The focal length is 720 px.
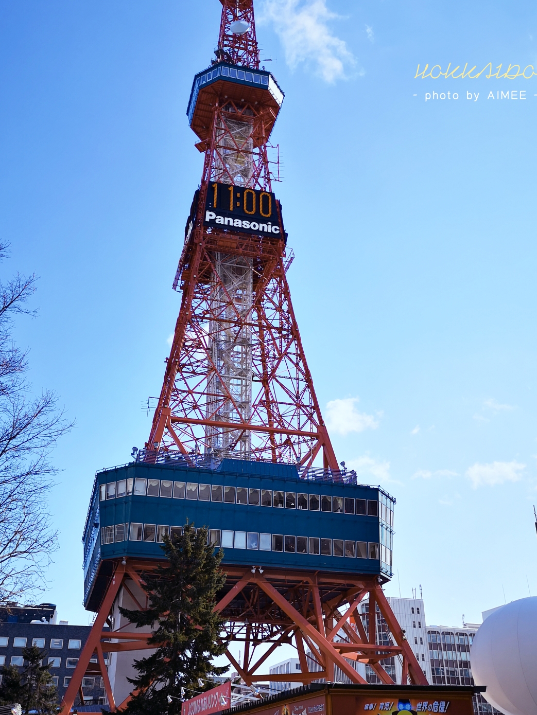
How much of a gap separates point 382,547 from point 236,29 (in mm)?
55038

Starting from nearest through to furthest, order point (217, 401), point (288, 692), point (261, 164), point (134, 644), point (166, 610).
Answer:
point (288, 692) → point (166, 610) → point (134, 644) → point (217, 401) → point (261, 164)

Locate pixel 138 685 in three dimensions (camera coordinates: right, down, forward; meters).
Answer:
(-5.90, 14.91, 31.94)

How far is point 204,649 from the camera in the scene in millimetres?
31159

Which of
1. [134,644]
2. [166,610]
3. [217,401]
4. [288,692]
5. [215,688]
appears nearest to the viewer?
[288,692]

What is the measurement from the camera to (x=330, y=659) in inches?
1933

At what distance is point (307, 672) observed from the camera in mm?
51216

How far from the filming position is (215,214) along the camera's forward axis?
63.4 m

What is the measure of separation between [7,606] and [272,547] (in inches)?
1233

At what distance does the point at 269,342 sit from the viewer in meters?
62.1

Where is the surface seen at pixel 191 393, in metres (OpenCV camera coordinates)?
(-6.30, 2.91, 57.96)

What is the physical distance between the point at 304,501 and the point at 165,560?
11.1 meters

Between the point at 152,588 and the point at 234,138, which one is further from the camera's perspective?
the point at 234,138

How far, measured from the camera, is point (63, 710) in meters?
42.2

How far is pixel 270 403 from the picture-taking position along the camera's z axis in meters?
58.9

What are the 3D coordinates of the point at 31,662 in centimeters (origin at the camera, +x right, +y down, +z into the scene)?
(-1870, 2411, 5522)

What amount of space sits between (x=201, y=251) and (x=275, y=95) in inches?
825

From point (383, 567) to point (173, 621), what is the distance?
989 inches

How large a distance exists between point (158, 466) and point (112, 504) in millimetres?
4173

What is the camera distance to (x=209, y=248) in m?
64.7

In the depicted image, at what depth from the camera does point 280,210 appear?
217 ft

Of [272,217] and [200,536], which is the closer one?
[200,536]

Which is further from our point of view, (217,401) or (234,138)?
(234,138)
